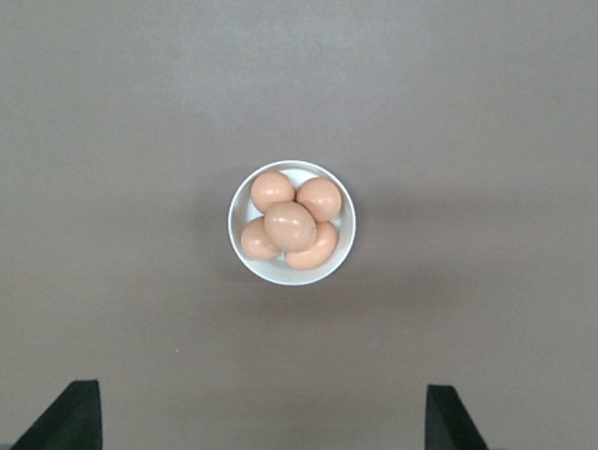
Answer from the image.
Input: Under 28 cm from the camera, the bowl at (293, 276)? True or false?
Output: False
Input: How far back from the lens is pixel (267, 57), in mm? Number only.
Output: 531
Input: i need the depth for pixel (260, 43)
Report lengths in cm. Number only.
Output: 52.8
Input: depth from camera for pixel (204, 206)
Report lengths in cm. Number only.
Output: 56.3
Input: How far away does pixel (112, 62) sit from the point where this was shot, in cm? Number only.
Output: 53.6
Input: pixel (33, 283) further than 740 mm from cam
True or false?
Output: False
